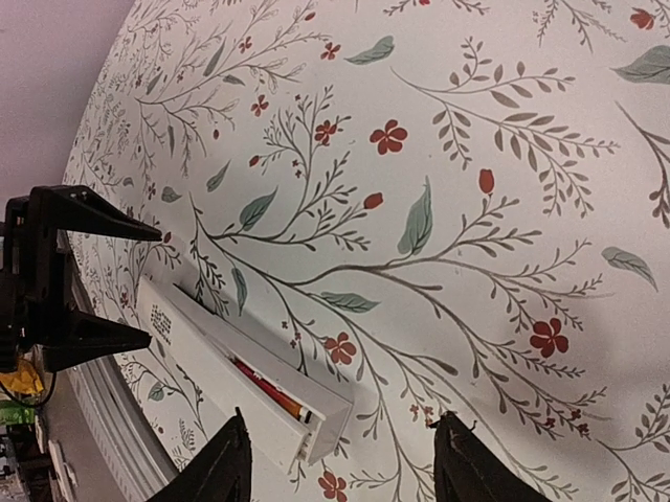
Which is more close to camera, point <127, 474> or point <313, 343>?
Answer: Point <313, 343> is the nearer one.
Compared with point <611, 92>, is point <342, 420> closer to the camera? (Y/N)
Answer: N
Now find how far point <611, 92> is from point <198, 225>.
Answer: Somewhere around 23.5 centimeters.
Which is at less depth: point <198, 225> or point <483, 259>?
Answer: Point <483, 259>, it seems.
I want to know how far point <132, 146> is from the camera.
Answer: Around 30.5 centimeters.
